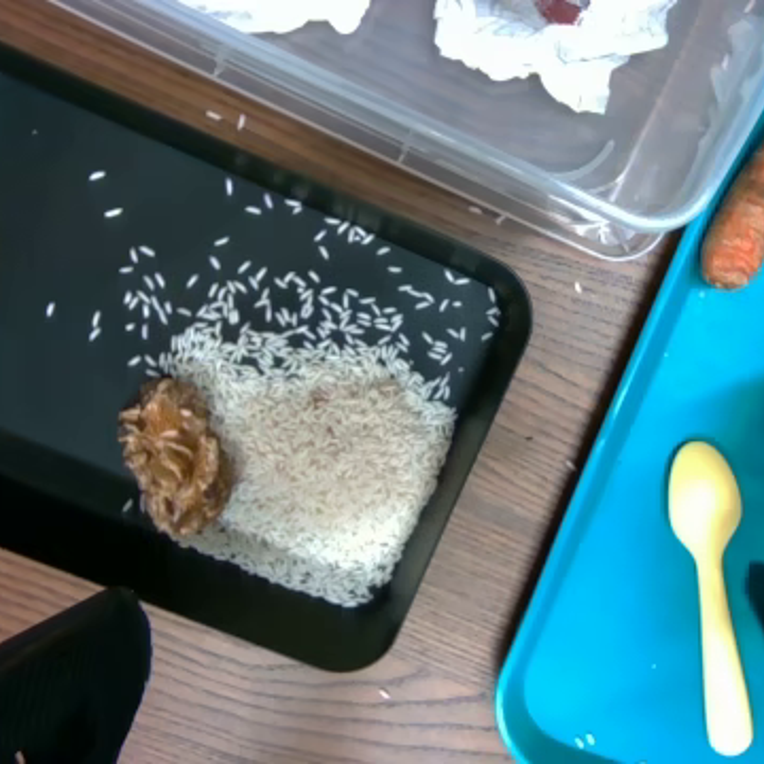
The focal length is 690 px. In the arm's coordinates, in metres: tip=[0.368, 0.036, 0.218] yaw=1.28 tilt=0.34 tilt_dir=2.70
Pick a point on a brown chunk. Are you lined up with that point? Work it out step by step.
Brown chunk: at (177, 455)
Going straight down, the gripper lands at: (451, 397)
Gap right in the image: about -0.116 m
Gap up in the image: about -0.023 m
Image right, in the arm's axes = (cos(yaw), sin(yaw)) = (cos(1.28), sin(1.28)) = (0.287, 0.958)
Image up, in the arm's axes = (-sin(yaw), cos(yaw)) = (-0.958, 0.287)
Move = gap right * image right + gap up * image up = -0.116 * (0.287, 0.958) + (-0.023) * (-0.958, 0.287) = (-0.011, -0.118) m
New position = tip + move = (0.368, 0.036) + (-0.011, -0.118) = (0.357, -0.082) m
Length of the move = sqrt((-0.011)^2 + (-0.118)^2) = 0.119 m
Lined up (within 0.02 m)? 0.119 >= 0.02, so no
